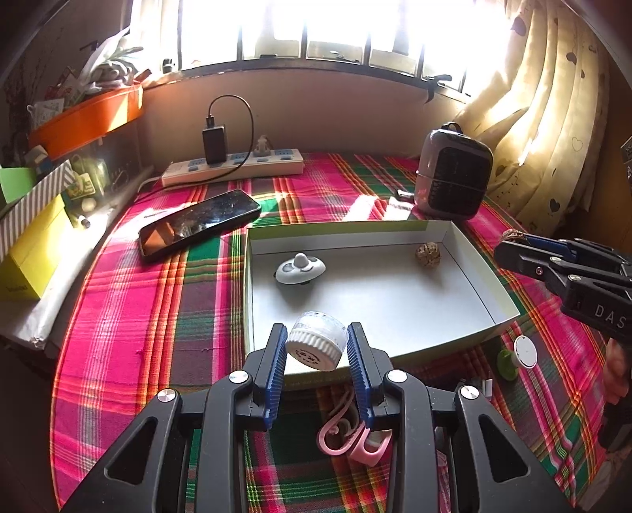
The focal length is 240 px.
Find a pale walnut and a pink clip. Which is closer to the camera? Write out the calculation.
Pale walnut: pixel (427, 255), depth ≈ 23.4 cm
Pink clip: pixel (352, 438), depth ≈ 11.9 cm
Comparison: 11.9 < 23.4
Closer to the camera: pink clip
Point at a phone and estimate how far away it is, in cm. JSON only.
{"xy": [200, 223], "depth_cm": 26.6}
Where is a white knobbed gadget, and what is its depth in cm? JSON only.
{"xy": [300, 268], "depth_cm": 20.7}
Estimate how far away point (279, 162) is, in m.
0.38
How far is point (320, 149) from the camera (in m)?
0.52
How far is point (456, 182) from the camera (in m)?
0.29
